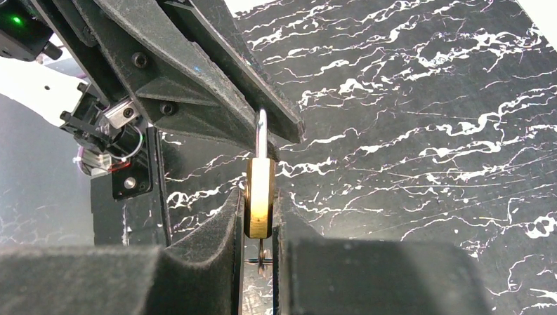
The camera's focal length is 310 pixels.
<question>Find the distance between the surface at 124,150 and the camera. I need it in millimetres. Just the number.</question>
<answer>510</answer>
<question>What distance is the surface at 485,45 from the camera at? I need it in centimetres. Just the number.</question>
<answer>53.5</answer>
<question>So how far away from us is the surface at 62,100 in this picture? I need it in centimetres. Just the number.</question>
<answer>39.9</answer>
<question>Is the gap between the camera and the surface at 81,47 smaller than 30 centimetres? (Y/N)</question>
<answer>Y</answer>
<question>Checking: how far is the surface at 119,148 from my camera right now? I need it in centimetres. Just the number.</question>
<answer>50.2</answer>
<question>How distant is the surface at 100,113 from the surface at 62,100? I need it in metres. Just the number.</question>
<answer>0.048</answer>
